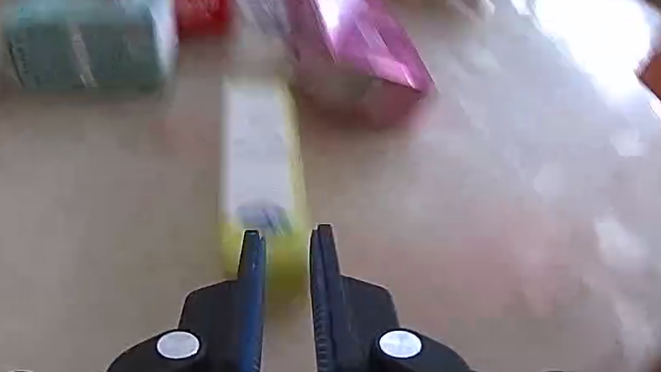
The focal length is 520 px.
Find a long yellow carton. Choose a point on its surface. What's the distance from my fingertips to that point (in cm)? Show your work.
Where the fingertips would meet: pixel (285, 257), depth ≈ 13.1 cm
Long yellow carton: pixel (264, 167), depth ≈ 18.6 cm
Ahead = object depth − fingertip depth = 18.6 − 13.1 = 5.5 cm
Right of the fingertips ≈ -0.8 cm
Down from the fingertips ≈ -1.9 cm
Straight-line distance = √(ahead² + right² + down²) = √(5.5² + (-0.8)² + (-1.9)²) = 5.9 cm
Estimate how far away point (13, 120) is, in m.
0.249
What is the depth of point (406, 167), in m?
0.232
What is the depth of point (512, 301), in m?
0.177
